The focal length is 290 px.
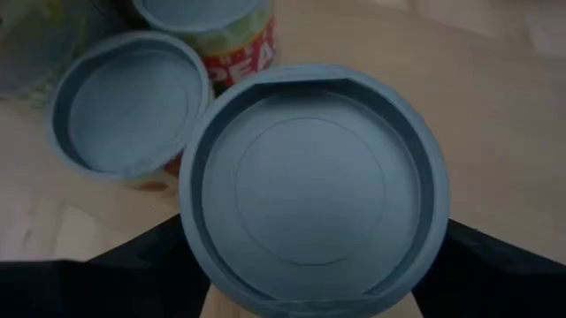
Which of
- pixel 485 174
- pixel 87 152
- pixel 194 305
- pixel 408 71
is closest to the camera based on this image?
pixel 194 305

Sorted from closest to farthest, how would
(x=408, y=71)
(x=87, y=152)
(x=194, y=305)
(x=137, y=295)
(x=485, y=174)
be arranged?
(x=137, y=295) → (x=194, y=305) → (x=87, y=152) → (x=485, y=174) → (x=408, y=71)

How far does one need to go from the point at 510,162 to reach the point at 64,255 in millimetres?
273

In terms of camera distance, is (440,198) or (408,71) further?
(408,71)

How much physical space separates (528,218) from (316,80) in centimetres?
14.0

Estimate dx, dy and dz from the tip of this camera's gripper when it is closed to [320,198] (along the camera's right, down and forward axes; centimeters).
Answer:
(-0.2, -1.0, -4.1)

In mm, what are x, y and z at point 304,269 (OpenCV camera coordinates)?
(4, 24, 65)

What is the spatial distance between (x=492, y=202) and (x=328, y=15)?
0.145 metres

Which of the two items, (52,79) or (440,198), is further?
(52,79)

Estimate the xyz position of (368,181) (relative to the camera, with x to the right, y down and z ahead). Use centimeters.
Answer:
(2.0, 0.5, 6.9)

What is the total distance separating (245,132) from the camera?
2.92 inches

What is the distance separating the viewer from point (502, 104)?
0.160 m

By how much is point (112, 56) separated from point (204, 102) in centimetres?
4.5

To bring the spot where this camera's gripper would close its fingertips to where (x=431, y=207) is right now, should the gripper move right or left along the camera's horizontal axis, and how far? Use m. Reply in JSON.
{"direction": "right", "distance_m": 0.024}

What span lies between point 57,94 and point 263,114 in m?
0.090

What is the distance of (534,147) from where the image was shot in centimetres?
15.1

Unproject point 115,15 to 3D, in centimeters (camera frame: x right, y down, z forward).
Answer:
(-8.1, -7.0, 13.6)

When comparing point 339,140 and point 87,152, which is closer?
point 339,140

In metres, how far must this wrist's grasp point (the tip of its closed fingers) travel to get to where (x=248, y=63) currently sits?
0.080

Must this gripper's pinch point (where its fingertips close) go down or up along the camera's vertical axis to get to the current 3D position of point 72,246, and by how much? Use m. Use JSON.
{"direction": "down", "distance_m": 0.036}

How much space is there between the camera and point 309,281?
6.4 cm

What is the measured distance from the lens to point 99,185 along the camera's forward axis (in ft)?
0.511

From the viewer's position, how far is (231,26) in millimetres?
119

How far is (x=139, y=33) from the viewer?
0.113 meters

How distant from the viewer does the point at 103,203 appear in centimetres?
15.2

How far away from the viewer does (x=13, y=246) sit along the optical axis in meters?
0.189
